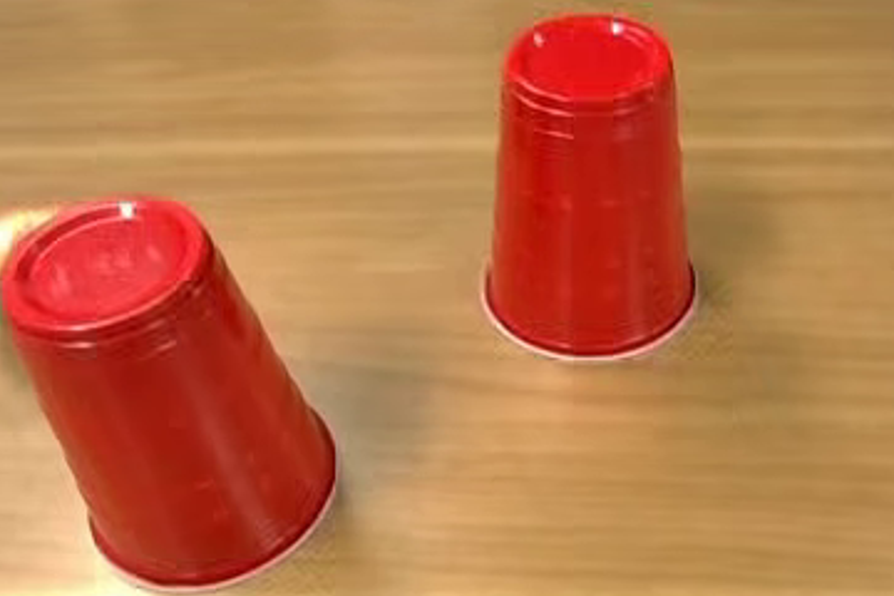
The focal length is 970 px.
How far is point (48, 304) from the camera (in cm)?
27.9
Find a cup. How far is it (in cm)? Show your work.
Pixel: (202, 460)
Opposite edges: (96, 201), (247, 574)
Apparent size = √((247 - 96)² + (574 - 201)²) = 402 px
Real size ≈ 13.8 cm
Depth = focal length · real size / apparent size = 970 · 13.8 / 402 = 33.3 cm
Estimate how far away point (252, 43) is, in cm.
58.9
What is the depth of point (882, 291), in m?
0.434
